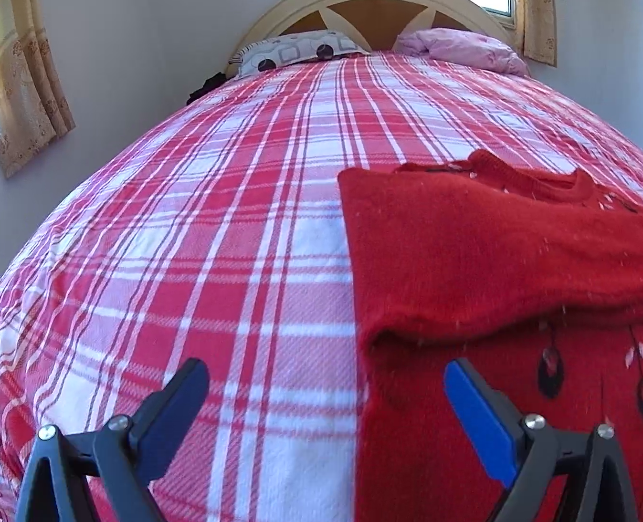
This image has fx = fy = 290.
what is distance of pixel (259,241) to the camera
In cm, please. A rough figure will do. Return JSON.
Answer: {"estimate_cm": 22}
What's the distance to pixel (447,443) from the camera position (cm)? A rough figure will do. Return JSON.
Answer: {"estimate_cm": 10}
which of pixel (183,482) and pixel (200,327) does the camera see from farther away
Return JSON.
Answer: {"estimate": "pixel (200,327)"}
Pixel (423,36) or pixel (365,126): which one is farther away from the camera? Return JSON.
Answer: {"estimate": "pixel (423,36)"}
